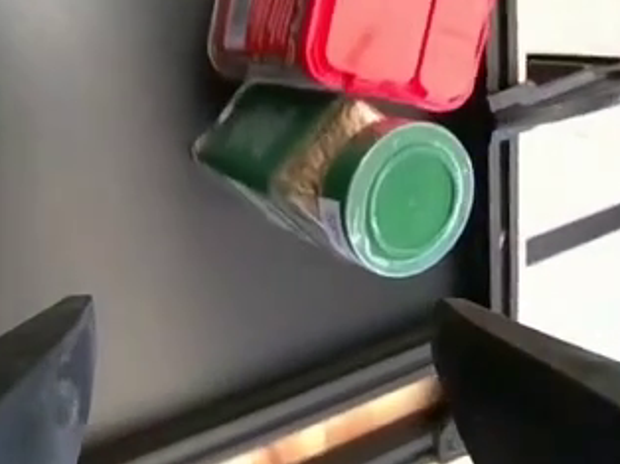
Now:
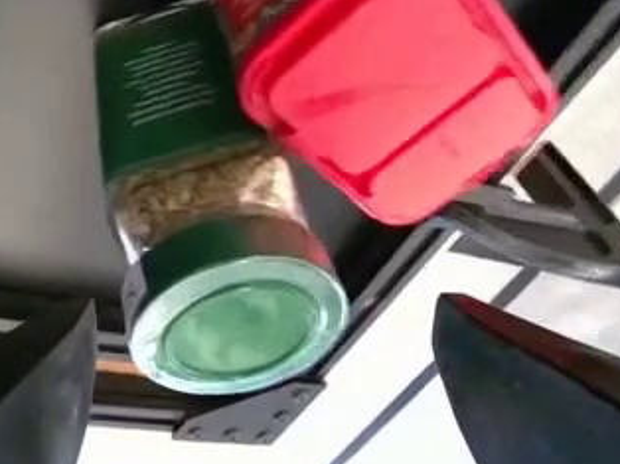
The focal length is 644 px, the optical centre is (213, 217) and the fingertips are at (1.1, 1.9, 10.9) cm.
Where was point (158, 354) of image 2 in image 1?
[372, 245]
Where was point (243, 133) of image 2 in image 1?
[326, 105]
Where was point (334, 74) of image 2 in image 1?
[352, 28]
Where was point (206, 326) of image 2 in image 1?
[388, 212]
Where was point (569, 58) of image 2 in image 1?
out of view
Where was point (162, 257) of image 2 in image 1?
[330, 183]
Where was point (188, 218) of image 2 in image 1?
[330, 161]
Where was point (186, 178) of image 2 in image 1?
[313, 147]
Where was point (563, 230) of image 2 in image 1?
[589, 84]
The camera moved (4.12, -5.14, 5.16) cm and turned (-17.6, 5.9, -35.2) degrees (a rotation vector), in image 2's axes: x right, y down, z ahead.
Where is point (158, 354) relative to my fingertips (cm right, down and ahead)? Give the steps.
Same point in image 1: (372, 245)
Lens distortion: small
With the camera's turn undone = (372, 245) rotated by (17.6, -5.9, 35.2) degrees = (323, 125)
Shift in y = 125 - 354 = -229 px
Pixels from centre = 125 - 217 = -92 px
Depth = (focal length × move down - pixels from centre × move ahead) / shift = (644 × (-5.14) - (-92) × 5.16) / (-229) = (-3310.16 - (-474.72)) / (-229) = -2835.44 / (-229) = 12.4 cm
Right of the camera = (x - centre x) × depth / focal length = (158 - 213) × 12.4 / 644 = -1.1 cm
Down from the camera = (y - centre y) × depth / focal length = (354 - 217) × 12.4 / 644 = 2.6 cm
From the fingertips = (right, down, depth) - fingertips = (-1.1, 2.6, 12.4) - (1.1, 1.9, 10.9) = (-2.2, 0.7, 1.5) cm
Between the fingers? maybe
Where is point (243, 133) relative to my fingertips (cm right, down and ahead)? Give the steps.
Same point in image 1: (326, 105)
Lens distortion: small
With the camera's turn undone = (326, 105) rotated by (17.6, -5.9, 35.2) degrees = (377, -24)
Shift in y = -24 - 133 = -157 px
Pixels from centre = -24 - 217 = -241 px
Depth = (focal length × move down - pixels from centre × move ahead) / shift = (644 × (-5.14) - (-241) × 5.16) / (-157) = (-3310.16 - (-1243.56)) / (-157) = -2066.6 / (-157) = 13.2 cm
Right of the camera = (x - centre x) × depth / focal length = (243 - 213) × 13.2 / 644 = 0.6 cm
Down from the camera = (y - centre y) × depth / focal length = (133 - 217) × 13.2 / 644 = -1.7 cm
From the fingertips = (right, down, depth) - fingertips = (0.6, -1.7, 13.2) - (1.1, 1.9, 10.9) = (-0.5, -3.6, 2.3) cm
Between the fingers? no
